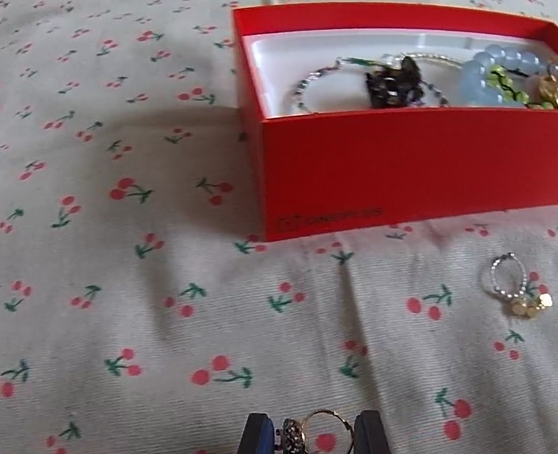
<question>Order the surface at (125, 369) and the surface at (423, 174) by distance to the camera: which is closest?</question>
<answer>The surface at (125, 369).</answer>
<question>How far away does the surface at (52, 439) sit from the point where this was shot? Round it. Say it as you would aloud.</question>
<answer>Twelve centimetres.</answer>
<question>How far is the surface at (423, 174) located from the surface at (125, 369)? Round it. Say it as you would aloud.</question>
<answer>Thirteen centimetres.</answer>
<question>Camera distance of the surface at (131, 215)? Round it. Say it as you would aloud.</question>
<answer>Eighteen centimetres.</answer>
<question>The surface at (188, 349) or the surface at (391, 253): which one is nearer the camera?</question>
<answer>The surface at (188, 349).</answer>
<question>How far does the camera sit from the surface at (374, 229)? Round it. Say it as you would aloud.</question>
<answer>Eighteen centimetres.</answer>
